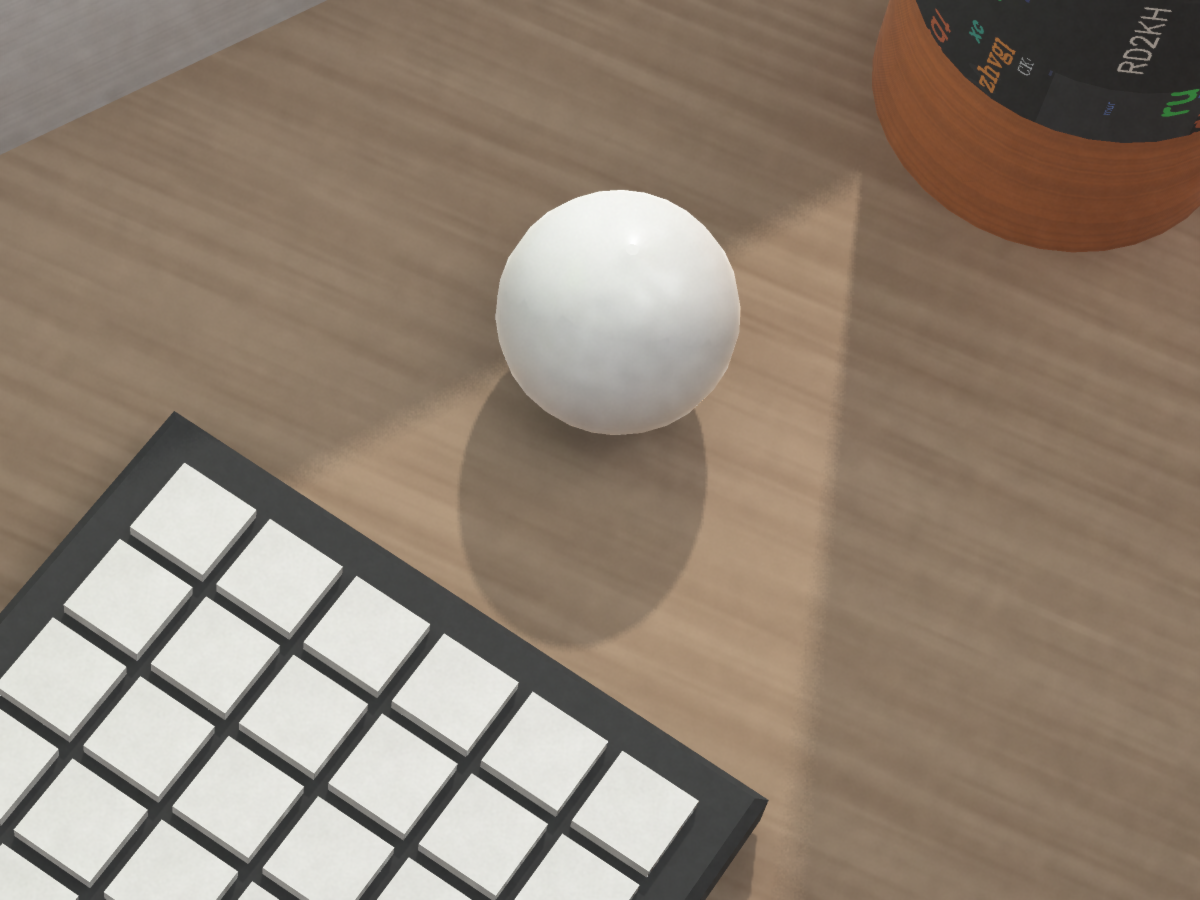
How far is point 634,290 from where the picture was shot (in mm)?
574

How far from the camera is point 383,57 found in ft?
2.12

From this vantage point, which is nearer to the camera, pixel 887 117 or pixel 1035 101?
pixel 1035 101

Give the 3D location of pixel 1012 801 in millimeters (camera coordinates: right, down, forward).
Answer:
(75, 64, 584)

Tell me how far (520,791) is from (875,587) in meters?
0.09

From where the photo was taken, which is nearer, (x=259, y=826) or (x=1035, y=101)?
(x=259, y=826)

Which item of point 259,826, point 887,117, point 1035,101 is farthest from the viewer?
point 887,117

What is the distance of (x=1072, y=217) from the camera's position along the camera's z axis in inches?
24.78

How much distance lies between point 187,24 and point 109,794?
0.16 m

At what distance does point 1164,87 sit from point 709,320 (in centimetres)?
9.5

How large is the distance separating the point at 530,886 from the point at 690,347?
10.2 cm

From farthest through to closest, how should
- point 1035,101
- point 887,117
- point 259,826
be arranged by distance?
1. point 887,117
2. point 1035,101
3. point 259,826

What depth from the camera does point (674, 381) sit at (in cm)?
58.1

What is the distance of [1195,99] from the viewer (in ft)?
1.96

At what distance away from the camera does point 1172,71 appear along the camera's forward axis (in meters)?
0.58

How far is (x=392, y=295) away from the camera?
61.9 cm

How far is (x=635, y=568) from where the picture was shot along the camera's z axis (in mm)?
598

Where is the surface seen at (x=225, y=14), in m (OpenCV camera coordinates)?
(-0.074, -0.086, 0.631)

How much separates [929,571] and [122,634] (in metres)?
0.15

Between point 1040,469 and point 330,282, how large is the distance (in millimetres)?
141

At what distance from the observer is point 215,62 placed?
64.0 cm

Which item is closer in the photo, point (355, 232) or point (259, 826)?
point (259, 826)

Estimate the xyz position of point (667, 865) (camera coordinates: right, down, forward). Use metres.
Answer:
(0.012, 0.072, 0.556)
